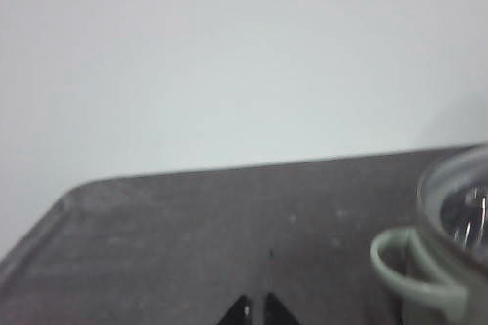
Taking its longest dimension, the protruding side handle measures about 7.5 cm.
From the look of it, the protruding side handle is 24.9 cm from the camera.
